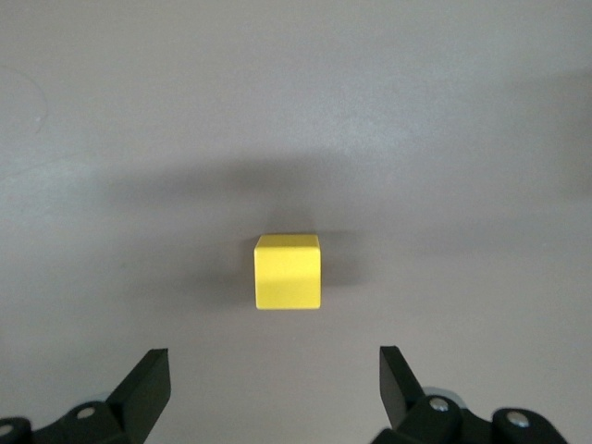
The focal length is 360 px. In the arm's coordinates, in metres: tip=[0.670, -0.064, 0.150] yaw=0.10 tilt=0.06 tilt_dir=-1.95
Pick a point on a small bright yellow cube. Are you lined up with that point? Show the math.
Small bright yellow cube: pixel (287, 258)
Going straight down, the gripper lands at: (286, 276)
Offset right in the image ≈ 0.001 m
Offset up in the image ≈ 0.015 m
Image right, in the arm's axes = (cos(yaw), sin(yaw)) = (cos(0.10), sin(0.10)) = (0.995, 0.100)
Image up, in the arm's axes = (-sin(yaw), cos(yaw)) = (-0.100, 0.995)
Move = offset right * image right + offset up * image up = 0.001 * (0.995, 0.100) + 0.015 * (-0.100, 0.995) = (-0.001, 0.015) m
New position = tip + move = (0.670, -0.064) + (-0.001, 0.015) = (0.669, -0.049) m
Distance to move = sqrt((-0.001)^2 + 0.015^2) = 0.015 m
Lined up (within 0.02 m)? 0.015 < 0.02, so yes
